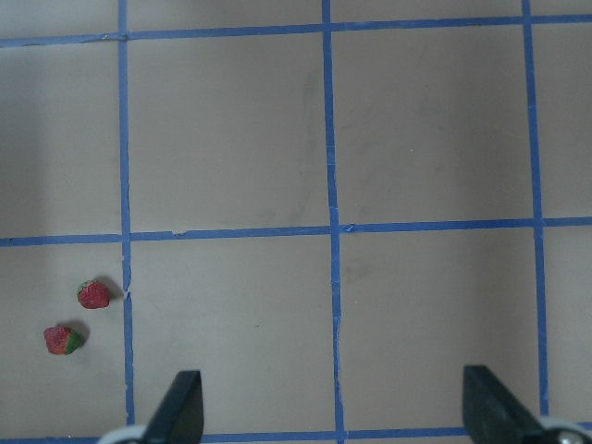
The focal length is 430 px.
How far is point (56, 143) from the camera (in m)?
0.503
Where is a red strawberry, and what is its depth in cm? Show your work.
Location: (93, 293)
Edge pixels: (93, 280), (93, 308)
Size in pixels = 308 - 280 = 28 px
Physical size: about 3.1 cm
Distance from the camera = focal length * physical size / size in pixels = 430 * 3.1 / 28 = 47.6 cm
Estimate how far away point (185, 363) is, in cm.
50.0
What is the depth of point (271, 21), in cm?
50.4
